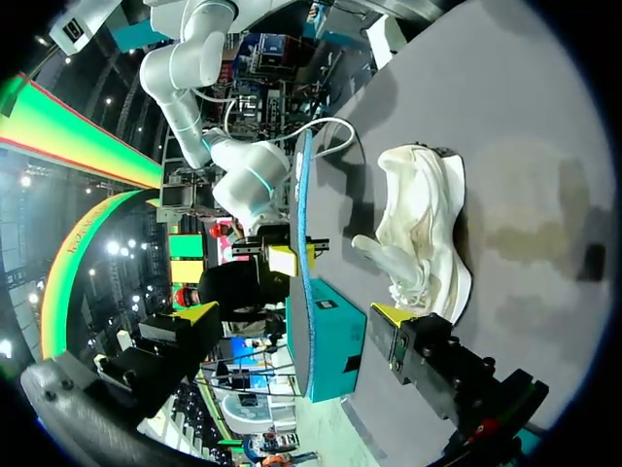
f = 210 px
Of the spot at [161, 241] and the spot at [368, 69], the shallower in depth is the spot at [368, 69].
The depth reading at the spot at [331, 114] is 2.31m.
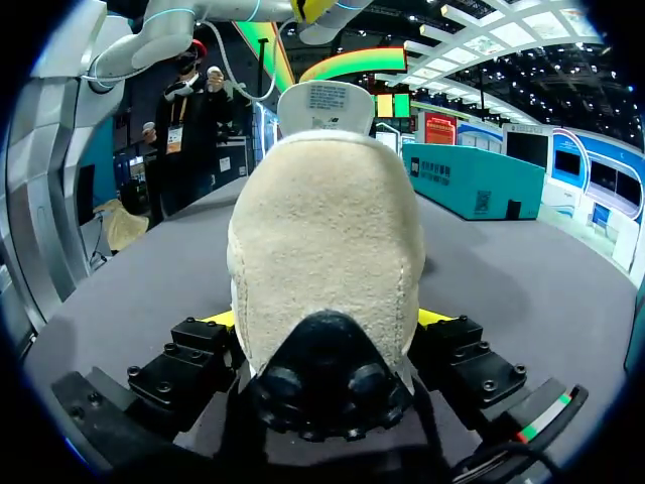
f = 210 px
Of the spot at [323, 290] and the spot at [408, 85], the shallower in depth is the spot at [323, 290].
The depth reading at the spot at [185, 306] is 0.15m.
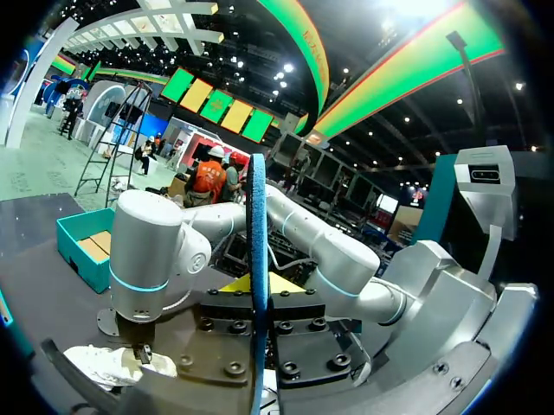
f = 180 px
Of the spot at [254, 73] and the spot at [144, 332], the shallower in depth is the spot at [144, 332].
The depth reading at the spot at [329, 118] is 5.16m.
